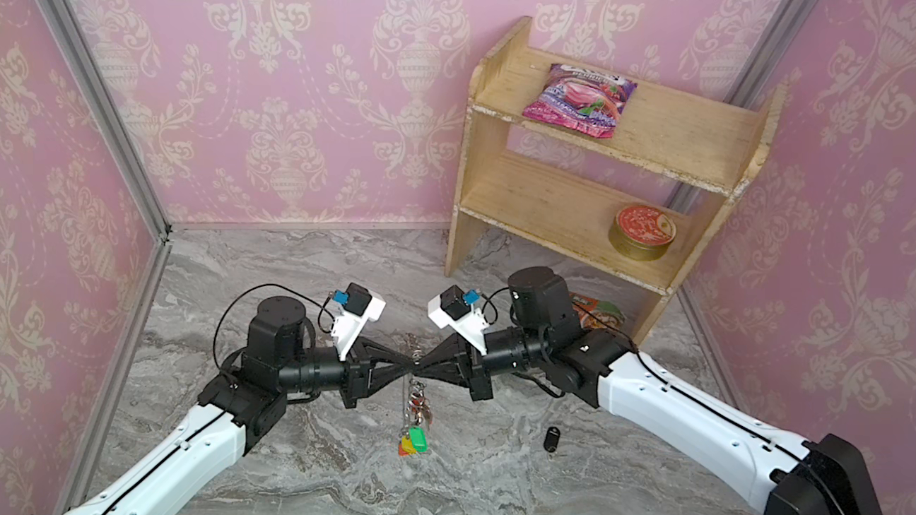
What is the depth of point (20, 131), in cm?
80.9
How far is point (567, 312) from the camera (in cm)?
63.1
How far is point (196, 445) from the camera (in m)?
0.521
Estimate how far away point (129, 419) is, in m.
0.931
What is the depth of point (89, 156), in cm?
99.1
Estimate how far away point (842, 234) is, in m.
0.793
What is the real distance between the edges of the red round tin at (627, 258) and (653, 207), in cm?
10.9
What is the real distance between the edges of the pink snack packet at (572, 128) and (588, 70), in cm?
10.8
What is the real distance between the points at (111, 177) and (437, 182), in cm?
69.1
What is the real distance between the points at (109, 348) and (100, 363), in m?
0.042
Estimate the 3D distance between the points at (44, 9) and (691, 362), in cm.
129.6
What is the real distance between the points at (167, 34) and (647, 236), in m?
0.897
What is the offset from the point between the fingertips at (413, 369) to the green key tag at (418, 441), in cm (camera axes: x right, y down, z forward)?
0.8, 10.2, 0.4
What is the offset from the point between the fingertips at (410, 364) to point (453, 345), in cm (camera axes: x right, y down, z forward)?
5.4, -3.0, -3.4
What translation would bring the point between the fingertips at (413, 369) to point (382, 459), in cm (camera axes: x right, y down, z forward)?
-4.4, 18.1, 16.0
